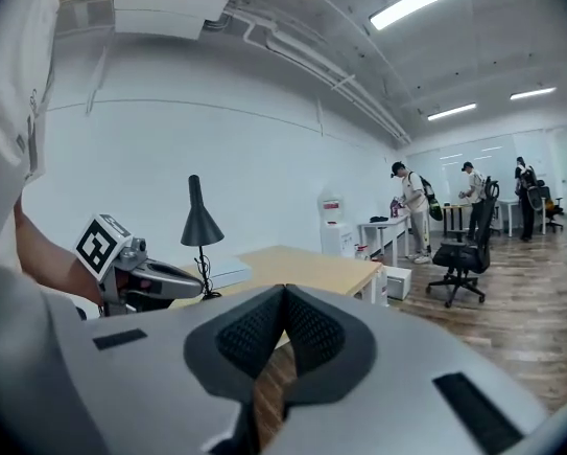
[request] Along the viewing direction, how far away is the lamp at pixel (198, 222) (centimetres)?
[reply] 47.4 cm.
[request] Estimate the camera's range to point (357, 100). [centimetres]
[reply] About 193.3 cm from the camera.
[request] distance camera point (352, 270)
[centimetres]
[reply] I'd estimate 77.0 cm.
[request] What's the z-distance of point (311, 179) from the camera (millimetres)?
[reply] The depth is 1879 mm.
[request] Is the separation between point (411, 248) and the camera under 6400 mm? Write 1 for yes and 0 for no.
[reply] 1
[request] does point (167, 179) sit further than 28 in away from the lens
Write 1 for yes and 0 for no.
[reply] 1
